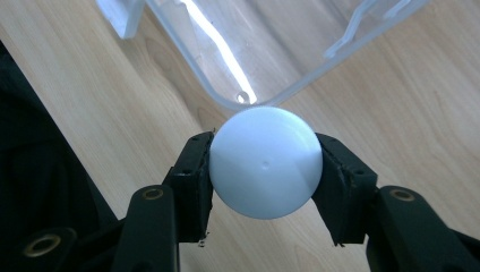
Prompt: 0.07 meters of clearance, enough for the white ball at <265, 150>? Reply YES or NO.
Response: YES.

